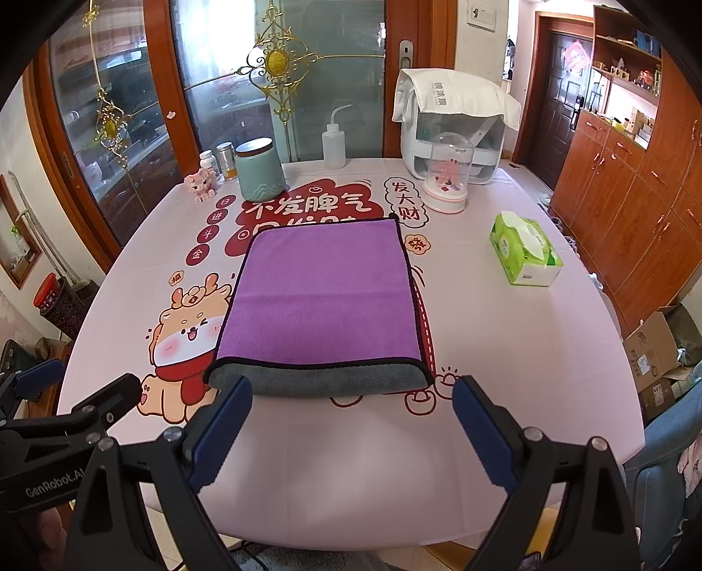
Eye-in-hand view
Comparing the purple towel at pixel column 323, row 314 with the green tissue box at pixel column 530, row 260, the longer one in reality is the purple towel.
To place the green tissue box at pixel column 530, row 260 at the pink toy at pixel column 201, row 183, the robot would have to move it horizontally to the left in the image.
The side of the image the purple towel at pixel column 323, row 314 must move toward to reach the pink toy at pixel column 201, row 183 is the left.
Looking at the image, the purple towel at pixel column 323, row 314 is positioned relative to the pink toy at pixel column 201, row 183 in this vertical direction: down.
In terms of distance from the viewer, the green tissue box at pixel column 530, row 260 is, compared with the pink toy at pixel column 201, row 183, closer.
